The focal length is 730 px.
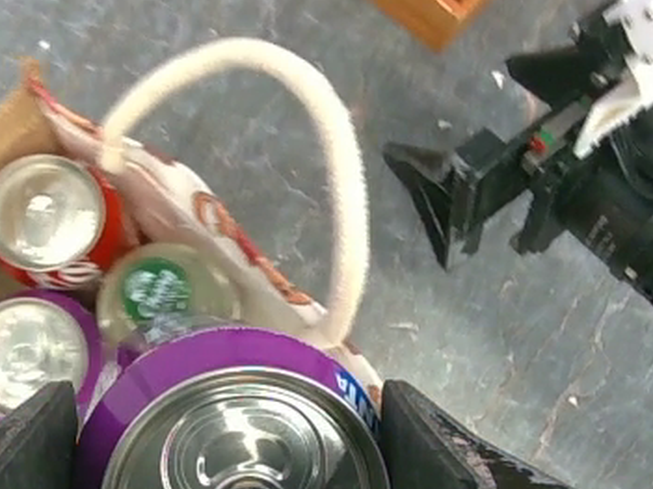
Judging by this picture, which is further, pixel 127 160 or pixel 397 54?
pixel 397 54

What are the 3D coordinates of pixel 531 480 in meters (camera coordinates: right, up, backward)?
(0.027, -0.032, -0.098)

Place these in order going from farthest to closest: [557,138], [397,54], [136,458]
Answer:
[397,54]
[557,138]
[136,458]

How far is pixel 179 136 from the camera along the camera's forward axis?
449 mm

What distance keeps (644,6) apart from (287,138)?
9.52 inches

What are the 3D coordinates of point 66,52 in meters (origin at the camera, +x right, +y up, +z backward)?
(-0.164, 0.121, -0.450)

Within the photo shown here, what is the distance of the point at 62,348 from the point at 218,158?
0.179 m

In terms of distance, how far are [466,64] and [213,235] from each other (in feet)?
0.797

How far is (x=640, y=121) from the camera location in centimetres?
32.1

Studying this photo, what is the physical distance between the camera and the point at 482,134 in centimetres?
31.0

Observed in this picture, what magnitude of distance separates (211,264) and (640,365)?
0.925 feet

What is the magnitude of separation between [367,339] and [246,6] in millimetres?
224

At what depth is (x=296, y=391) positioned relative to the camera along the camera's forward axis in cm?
12.6

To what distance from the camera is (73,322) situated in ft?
1.019

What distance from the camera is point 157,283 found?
26.4cm

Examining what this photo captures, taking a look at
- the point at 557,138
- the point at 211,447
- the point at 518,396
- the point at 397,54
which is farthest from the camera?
the point at 397,54

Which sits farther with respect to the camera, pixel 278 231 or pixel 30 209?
pixel 278 231

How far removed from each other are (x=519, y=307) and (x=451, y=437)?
1.152 ft

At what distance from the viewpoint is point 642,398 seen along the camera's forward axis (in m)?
0.452

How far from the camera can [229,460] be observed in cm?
12.0

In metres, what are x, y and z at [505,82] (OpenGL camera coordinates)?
(0.111, 0.101, -0.482)

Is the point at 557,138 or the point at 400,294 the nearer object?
the point at 557,138

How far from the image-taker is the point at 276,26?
1.544ft
